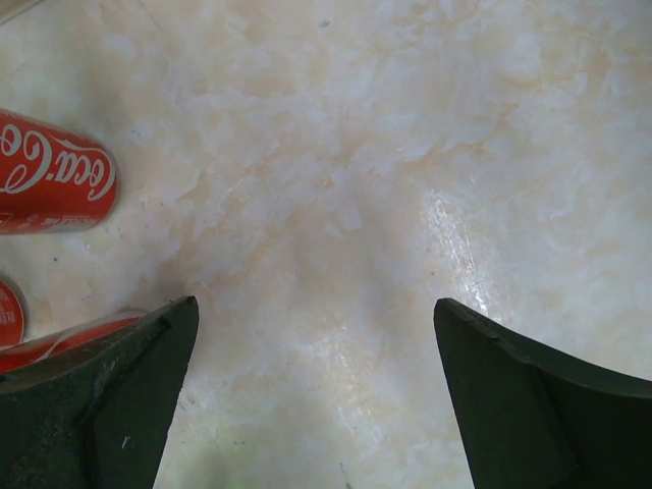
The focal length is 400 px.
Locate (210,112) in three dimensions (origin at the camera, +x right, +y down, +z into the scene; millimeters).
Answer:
(-74, -87, 254)

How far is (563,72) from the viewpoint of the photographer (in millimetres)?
231

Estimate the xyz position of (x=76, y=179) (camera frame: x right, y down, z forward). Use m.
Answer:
(-0.137, -0.038, 0.218)

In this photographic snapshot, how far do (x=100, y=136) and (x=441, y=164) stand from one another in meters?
0.22

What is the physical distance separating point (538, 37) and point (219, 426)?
313mm

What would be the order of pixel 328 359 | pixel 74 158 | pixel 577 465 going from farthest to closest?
pixel 328 359 → pixel 74 158 → pixel 577 465

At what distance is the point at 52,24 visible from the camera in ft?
0.86

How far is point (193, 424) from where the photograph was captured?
26.5 cm

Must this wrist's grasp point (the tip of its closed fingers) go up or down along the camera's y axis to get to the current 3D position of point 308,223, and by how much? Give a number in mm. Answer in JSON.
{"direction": "up", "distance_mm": 35}

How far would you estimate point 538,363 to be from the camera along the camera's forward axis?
3.36 inches

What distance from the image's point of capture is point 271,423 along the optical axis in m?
0.26

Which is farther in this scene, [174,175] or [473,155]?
[174,175]

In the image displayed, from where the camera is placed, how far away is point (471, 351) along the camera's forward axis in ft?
0.37

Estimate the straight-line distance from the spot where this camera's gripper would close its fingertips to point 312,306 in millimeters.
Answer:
105

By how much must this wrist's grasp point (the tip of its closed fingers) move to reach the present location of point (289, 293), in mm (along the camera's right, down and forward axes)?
(-19, 9, 105)

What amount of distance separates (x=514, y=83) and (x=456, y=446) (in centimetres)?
22.4

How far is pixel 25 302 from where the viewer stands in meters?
0.27

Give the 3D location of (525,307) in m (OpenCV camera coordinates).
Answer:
(0.120, 0.036, 0.238)

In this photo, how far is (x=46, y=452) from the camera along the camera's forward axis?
6.8 cm

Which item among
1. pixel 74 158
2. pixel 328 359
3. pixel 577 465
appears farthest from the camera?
pixel 328 359

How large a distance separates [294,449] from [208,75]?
247 millimetres

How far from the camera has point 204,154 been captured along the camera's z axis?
256 mm

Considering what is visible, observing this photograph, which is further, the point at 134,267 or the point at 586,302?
the point at 134,267

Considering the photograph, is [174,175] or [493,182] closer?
[493,182]

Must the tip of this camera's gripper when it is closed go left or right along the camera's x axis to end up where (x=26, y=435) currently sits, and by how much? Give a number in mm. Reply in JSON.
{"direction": "left", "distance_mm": 45}

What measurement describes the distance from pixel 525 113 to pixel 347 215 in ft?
0.40

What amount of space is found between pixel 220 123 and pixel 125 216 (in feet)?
0.29
